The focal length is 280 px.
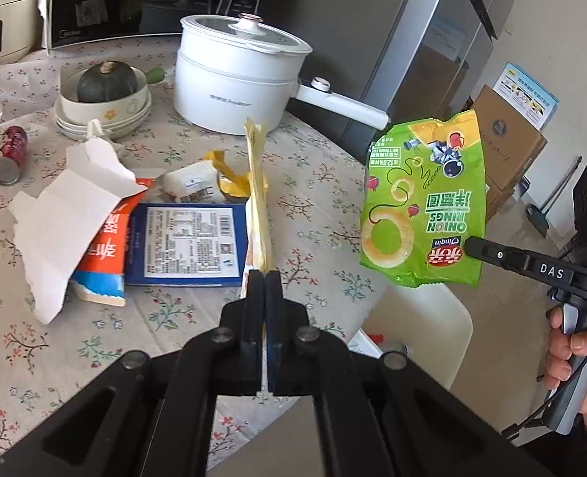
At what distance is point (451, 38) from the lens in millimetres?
501

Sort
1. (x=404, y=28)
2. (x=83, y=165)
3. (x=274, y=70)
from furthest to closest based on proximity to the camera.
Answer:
(x=404, y=28), (x=274, y=70), (x=83, y=165)

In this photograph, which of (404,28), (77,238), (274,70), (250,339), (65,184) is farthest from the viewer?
(404,28)

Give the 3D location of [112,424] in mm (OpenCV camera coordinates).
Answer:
(-39, 44, 43)

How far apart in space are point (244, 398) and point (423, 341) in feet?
1.47

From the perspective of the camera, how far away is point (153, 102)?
1.452 ft

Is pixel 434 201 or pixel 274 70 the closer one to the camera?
pixel 434 201

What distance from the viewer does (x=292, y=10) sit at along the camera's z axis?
1.926 ft

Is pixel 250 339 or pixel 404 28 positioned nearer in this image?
pixel 250 339

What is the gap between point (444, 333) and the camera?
48.9cm

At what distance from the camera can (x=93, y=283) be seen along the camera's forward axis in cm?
20.5

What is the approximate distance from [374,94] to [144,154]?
1.633 feet

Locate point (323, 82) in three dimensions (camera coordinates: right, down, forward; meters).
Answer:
(0.062, -0.287, 0.463)

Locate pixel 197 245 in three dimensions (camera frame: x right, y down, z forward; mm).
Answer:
(-95, 8, 269)

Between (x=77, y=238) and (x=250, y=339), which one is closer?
(x=250, y=339)

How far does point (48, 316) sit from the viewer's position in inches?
7.03

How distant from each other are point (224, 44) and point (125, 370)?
403 millimetres

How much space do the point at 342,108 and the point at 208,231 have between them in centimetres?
36.9

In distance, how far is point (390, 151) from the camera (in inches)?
11.45

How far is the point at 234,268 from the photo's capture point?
274 mm

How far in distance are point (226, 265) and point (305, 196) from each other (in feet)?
0.63

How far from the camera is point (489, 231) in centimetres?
129.8

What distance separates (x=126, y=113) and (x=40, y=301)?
289 millimetres
